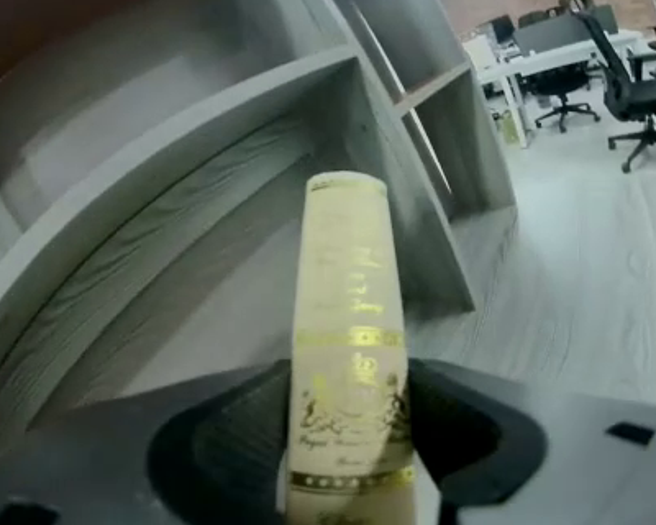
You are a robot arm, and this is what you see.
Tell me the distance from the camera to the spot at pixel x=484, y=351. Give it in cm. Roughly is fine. Its depth is about 25 cm.
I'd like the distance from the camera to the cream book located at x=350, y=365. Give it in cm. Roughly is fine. Roughly 8 cm.
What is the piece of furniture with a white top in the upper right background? A desk
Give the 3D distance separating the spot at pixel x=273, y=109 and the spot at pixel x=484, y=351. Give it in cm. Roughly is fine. They're about 34 cm apart.
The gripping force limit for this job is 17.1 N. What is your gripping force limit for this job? The gripping force limit is 17.1 N.
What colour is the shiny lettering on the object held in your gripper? Gold
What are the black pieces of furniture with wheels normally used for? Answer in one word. Sitting
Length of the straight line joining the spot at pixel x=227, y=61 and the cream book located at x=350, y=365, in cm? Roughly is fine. Somewhere around 31 cm.
